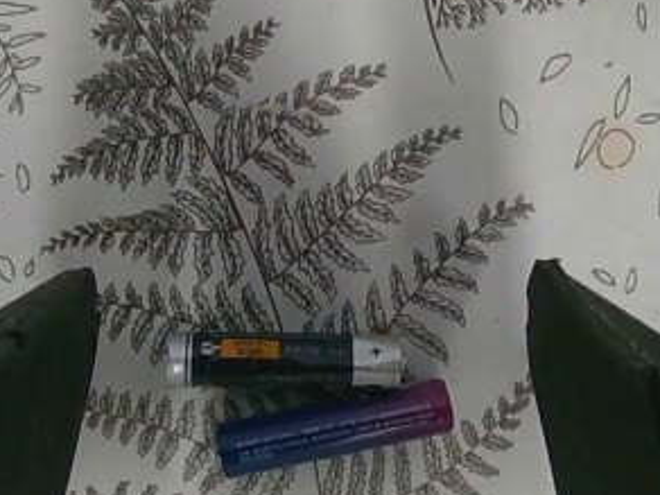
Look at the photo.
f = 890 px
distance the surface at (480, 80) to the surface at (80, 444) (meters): 0.100
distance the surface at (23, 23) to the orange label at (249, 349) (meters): 0.069
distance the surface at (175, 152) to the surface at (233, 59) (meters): 0.019
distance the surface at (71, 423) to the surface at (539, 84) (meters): 0.098
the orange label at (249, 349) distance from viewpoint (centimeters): 15.9
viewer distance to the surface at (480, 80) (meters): 0.159
